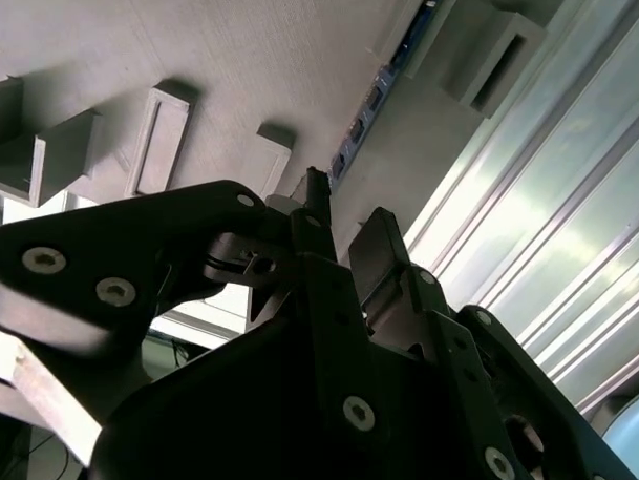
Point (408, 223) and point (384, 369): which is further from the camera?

point (408, 223)

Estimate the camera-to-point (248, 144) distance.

194 millimeters

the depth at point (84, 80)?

181 millimeters

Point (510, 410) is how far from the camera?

102 millimeters

